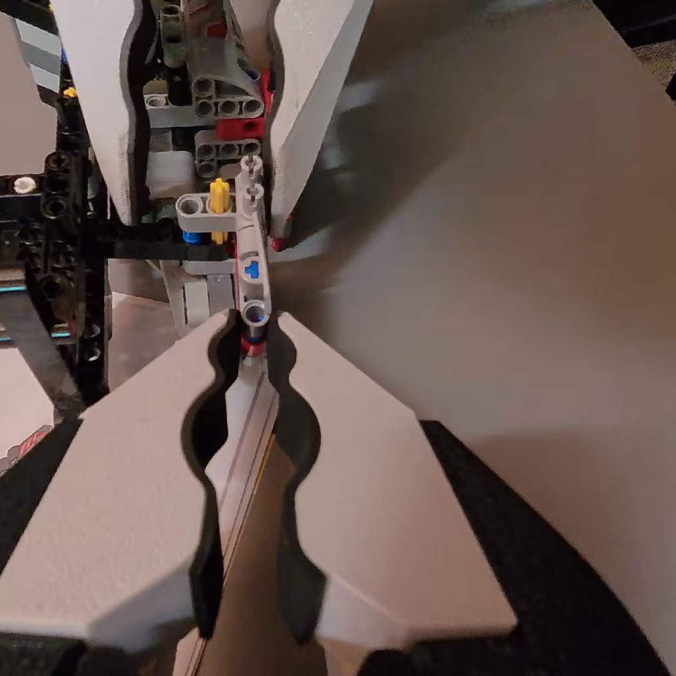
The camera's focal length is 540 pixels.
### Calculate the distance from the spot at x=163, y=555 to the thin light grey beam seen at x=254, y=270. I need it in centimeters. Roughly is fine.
8 centimeters.

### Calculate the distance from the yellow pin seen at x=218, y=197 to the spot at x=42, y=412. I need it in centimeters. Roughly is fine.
10 centimeters.

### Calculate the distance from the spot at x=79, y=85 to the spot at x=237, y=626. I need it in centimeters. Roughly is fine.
15 centimeters.

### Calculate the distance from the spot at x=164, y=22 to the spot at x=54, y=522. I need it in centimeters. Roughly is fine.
17 centimeters.

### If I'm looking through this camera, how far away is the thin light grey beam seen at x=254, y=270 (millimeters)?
133 millimeters.

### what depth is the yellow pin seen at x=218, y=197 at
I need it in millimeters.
141 millimeters.

